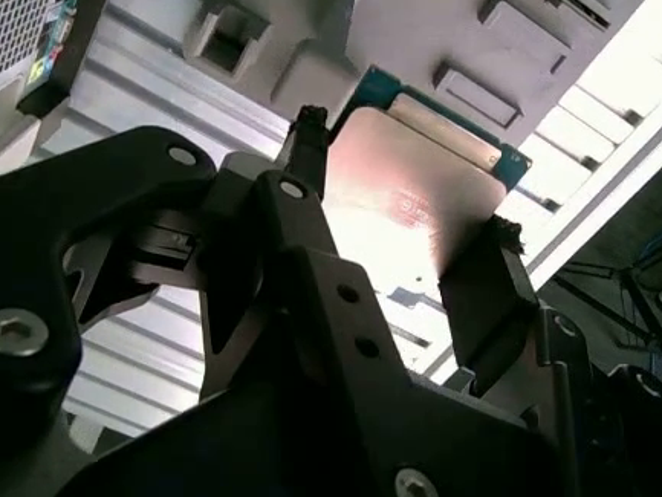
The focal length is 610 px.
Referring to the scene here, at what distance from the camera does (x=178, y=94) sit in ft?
1.316

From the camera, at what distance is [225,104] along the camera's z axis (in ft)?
1.323

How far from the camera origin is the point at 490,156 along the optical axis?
141 mm

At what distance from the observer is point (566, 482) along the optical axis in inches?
2.94

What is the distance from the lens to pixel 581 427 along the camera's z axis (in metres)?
0.085

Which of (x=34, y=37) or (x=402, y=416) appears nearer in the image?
(x=402, y=416)

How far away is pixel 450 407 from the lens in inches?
3.30

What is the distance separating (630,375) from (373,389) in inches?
2.46

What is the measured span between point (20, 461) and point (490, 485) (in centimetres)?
5.3

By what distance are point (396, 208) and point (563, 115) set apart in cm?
29.5

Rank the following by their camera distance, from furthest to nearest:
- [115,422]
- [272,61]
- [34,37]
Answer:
[115,422] > [272,61] > [34,37]

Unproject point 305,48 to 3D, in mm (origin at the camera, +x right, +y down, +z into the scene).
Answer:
(-10, -78, 236)

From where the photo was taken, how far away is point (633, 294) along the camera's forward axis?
1.302 metres

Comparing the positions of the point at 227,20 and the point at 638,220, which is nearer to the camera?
the point at 227,20

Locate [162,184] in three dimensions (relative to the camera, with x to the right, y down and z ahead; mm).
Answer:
(-27, -10, 98)

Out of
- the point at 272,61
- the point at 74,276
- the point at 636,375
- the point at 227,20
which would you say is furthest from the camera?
the point at 272,61

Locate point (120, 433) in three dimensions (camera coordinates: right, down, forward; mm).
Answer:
(-208, 182, 606)

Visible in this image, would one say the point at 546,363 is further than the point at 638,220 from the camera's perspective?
No

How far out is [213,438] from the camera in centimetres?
6.8

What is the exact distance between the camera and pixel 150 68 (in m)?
0.392

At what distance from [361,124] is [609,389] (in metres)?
0.073

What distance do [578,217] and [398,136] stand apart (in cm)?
34.4

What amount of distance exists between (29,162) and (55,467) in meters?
0.424
